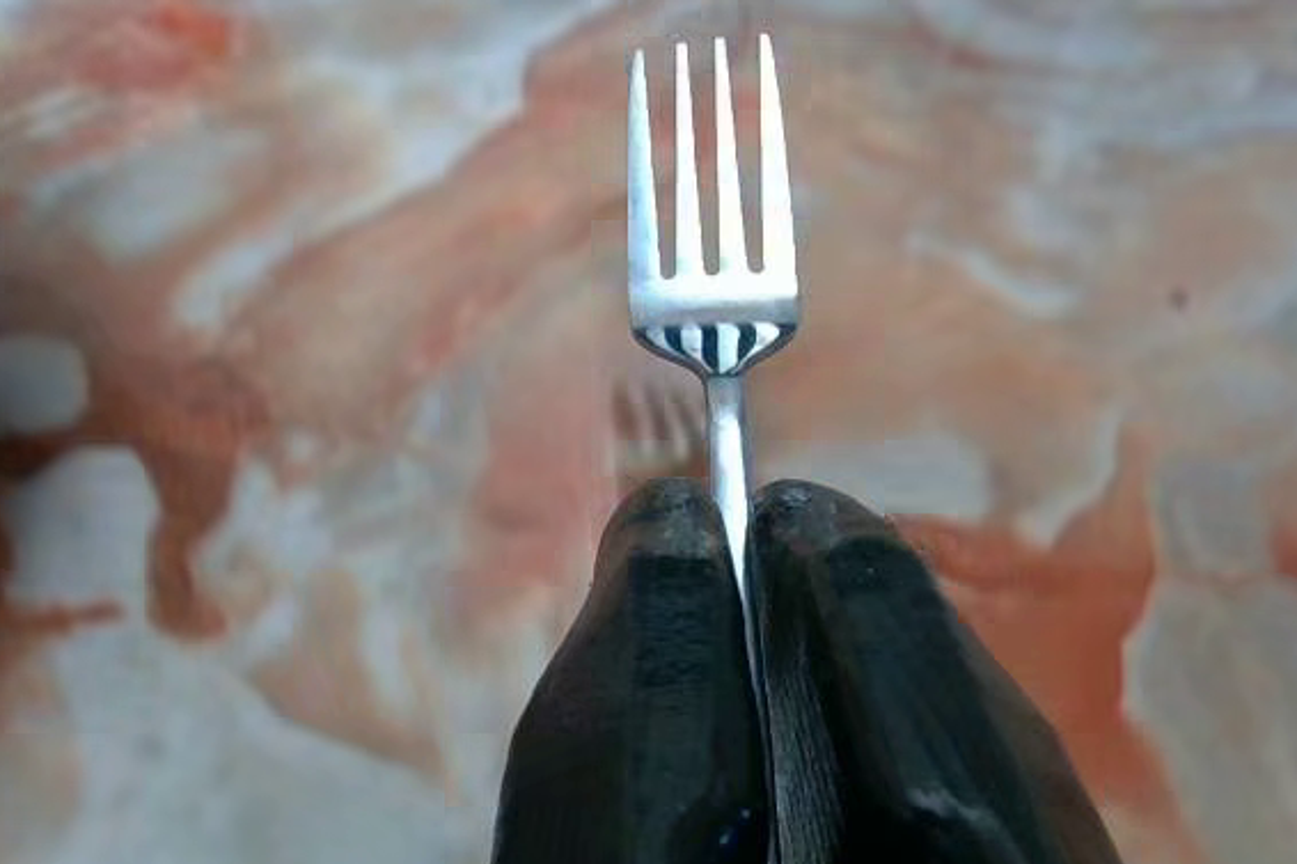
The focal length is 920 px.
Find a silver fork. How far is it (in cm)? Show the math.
Position in the image: (716, 321)
Edge pixels: (633, 332), (794, 332)
Apparent size = 794 - 633 = 161 px
Actual size: about 2.3 cm
Depth = focal length * actual size / apparent size = 920 * 2.3 / 161 = 13.1 cm
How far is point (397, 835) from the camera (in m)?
0.116
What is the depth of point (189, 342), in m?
0.163
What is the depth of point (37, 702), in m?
0.124
